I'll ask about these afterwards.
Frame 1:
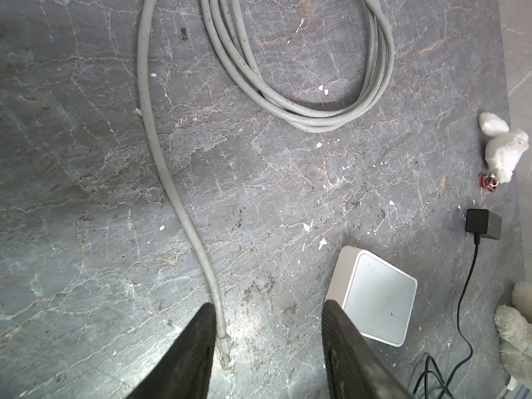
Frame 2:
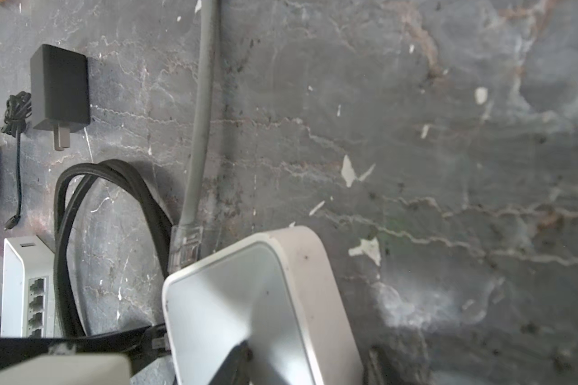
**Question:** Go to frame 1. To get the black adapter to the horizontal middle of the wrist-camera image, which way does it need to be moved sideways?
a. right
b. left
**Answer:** b. left

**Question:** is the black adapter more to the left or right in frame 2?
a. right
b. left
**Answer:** b. left

